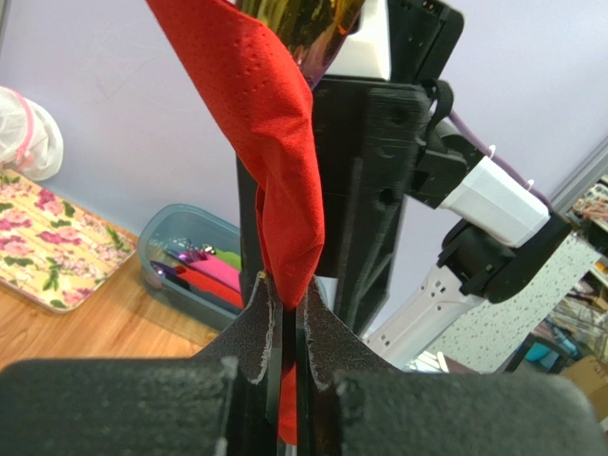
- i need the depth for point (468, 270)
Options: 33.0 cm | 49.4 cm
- 49.4 cm
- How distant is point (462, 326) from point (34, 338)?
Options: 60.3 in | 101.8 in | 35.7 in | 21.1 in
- 101.8 in
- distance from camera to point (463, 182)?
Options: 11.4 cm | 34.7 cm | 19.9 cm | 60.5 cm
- 34.7 cm
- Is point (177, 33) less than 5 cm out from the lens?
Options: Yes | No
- No
